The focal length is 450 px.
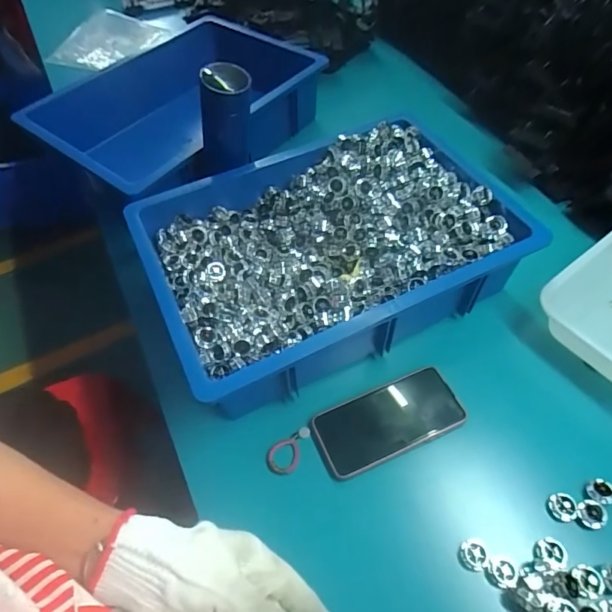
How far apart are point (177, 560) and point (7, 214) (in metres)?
1.947

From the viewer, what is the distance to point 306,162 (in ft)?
2.252

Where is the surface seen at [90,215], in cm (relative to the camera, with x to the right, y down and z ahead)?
(-78.4, -32.7, 163.3)

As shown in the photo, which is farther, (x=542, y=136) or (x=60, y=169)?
(x=60, y=169)

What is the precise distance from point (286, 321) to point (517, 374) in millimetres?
331

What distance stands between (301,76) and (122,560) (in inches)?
33.60

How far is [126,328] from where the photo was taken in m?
1.477

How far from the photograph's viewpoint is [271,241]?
2.173 feet

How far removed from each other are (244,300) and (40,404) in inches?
21.81

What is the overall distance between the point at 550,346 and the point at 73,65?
4.194 feet

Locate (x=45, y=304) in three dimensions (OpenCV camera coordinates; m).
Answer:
(-1.097, -0.005, 1.893)

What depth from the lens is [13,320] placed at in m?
1.924

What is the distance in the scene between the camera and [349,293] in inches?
22.15

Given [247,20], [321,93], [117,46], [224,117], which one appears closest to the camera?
[224,117]

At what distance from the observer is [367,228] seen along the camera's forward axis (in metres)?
0.643

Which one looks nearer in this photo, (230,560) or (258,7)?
(230,560)

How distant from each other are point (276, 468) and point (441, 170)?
1.557 ft

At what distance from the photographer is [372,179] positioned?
64.7 centimetres

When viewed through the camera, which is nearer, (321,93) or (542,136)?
(542,136)

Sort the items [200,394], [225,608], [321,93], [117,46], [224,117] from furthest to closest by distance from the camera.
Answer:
[117,46] > [321,93] > [224,117] > [200,394] > [225,608]

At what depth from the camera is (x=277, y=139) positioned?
36.20 inches

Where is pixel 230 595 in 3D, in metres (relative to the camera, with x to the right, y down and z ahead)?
(-0.049, 0.185, 0.288)

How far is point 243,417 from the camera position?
541mm
